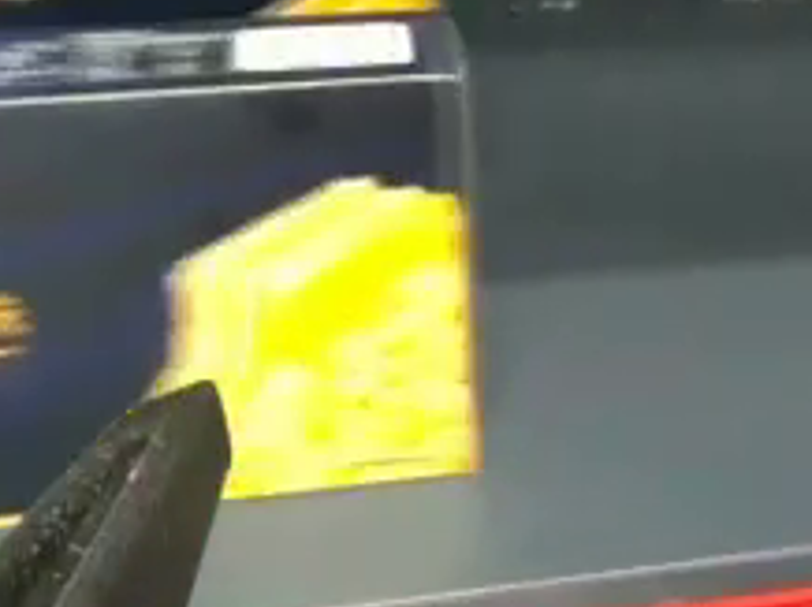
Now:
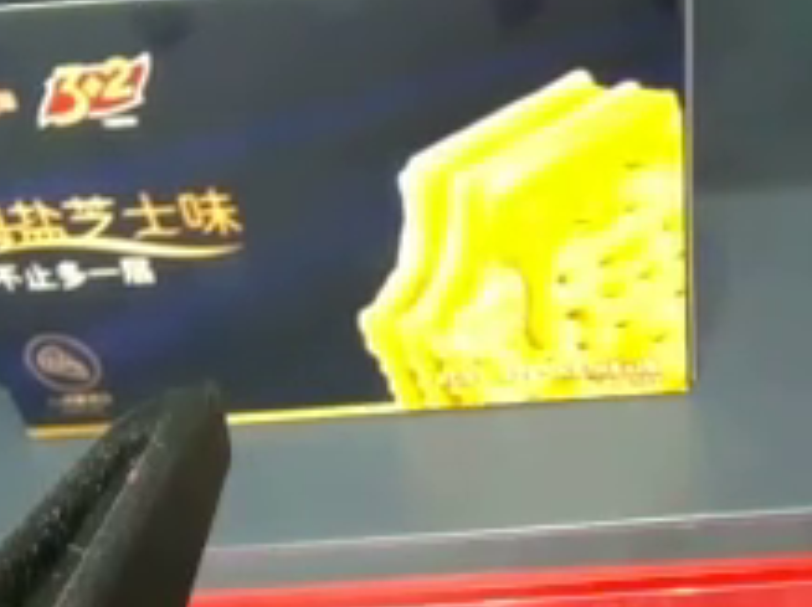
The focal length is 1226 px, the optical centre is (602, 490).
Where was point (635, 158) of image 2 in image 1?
[415, 256]
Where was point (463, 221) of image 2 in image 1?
[250, 319]
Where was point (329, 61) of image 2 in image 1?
[113, 169]
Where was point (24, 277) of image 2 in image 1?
out of view
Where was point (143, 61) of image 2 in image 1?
out of view
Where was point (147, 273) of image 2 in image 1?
out of view
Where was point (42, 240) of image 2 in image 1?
out of view
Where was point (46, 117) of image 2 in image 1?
out of view
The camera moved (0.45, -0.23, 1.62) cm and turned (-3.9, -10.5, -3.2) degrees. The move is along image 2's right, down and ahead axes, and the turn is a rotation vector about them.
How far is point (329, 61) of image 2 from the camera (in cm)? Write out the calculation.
In image 1: (113, 169)
Lens distortion: small
Corrected for the turn = (113, 169) rotated by (3.9, 10.5, 3.2) degrees = (371, 77)
Shift in x = 371 - 329 = 42 px
Pixels from centre = 371 - 602 = -231 px
Depth = (focal length · move right - pixels from centre · move ahead) / shift = (1226 · 0.45 - (-231) · 1.62) / 42 = (551.7 - (-374.22)) / 42 = 925.92 / 42 = 22.0 cm
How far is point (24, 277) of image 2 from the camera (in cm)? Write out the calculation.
In image 1: out of view, so can't triangulate
Depth ≈ 25.9 cm
